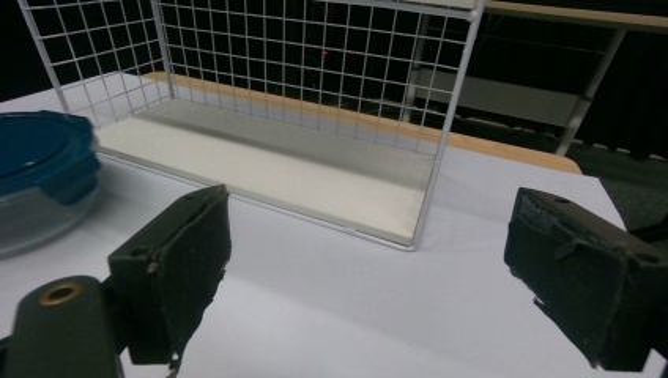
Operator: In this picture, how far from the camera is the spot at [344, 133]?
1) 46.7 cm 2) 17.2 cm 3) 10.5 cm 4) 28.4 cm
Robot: 1
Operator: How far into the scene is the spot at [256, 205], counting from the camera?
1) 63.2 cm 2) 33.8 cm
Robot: 2
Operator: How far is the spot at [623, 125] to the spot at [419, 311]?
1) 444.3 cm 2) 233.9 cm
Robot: 2
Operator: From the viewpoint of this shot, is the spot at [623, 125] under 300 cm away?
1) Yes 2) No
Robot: 1
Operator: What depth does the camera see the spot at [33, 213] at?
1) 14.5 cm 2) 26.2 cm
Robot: 2
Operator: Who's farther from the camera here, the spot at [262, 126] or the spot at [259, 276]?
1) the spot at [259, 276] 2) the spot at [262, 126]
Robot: 2
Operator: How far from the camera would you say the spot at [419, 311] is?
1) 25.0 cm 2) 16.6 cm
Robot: 1
